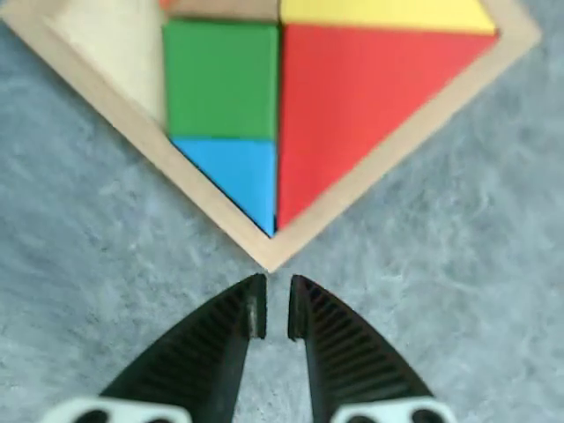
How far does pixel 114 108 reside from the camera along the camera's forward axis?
129 mm

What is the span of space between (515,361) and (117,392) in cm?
16.1

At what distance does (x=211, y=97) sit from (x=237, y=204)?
3.6cm

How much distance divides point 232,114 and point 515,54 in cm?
9.3

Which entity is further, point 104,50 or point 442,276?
point 442,276

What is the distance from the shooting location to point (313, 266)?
0.505ft

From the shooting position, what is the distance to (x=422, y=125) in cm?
13.3

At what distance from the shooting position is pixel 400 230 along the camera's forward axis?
0.151 m

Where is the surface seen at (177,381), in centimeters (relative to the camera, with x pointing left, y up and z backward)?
(2.4, -3.5, -8.3)

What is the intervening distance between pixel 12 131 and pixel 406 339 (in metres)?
0.166

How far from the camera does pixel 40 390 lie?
16.3 centimetres

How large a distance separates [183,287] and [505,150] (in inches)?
5.12

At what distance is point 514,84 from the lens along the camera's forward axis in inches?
5.44

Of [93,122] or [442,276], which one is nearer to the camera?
[93,122]

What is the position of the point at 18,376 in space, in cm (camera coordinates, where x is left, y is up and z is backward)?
(11.1, -6.7, -16.1)

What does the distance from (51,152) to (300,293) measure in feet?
0.324

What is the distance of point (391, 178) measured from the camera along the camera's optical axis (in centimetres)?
14.5

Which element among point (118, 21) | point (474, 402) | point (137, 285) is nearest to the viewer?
point (118, 21)

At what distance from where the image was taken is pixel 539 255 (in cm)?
15.6

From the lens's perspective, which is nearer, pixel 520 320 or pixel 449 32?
pixel 449 32

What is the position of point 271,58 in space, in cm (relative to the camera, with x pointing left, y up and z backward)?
(0.6, 4.7, -12.3)

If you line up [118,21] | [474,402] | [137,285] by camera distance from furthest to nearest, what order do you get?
1. [474,402]
2. [137,285]
3. [118,21]

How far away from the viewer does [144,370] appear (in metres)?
0.084
